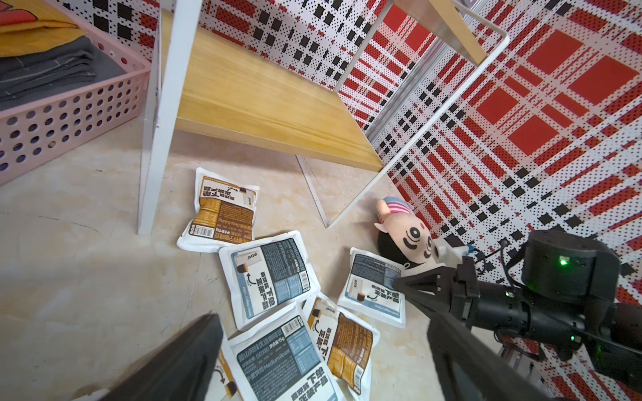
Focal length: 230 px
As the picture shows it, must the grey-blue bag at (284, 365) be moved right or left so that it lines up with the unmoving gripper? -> Right
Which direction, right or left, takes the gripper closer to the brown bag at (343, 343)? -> Right
